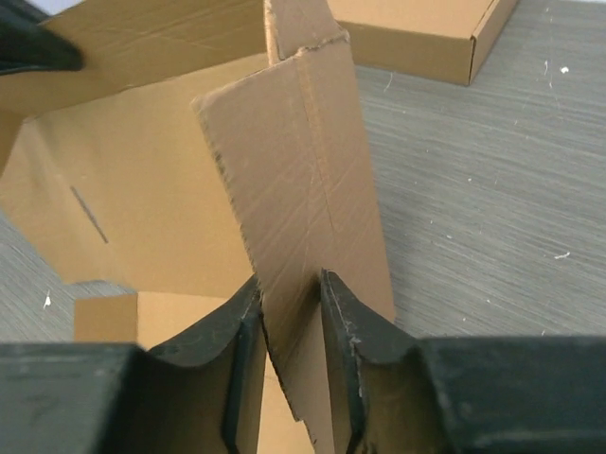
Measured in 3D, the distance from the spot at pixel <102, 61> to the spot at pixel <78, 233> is 7.5 in.
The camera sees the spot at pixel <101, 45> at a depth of 7.8 in.
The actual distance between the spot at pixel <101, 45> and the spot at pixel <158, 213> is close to 5.0 in.
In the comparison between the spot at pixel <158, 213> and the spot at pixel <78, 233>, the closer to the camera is the spot at pixel <158, 213>.
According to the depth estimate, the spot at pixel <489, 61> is 16.2 in from the camera.
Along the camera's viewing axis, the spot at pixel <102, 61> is 8.1 in out.
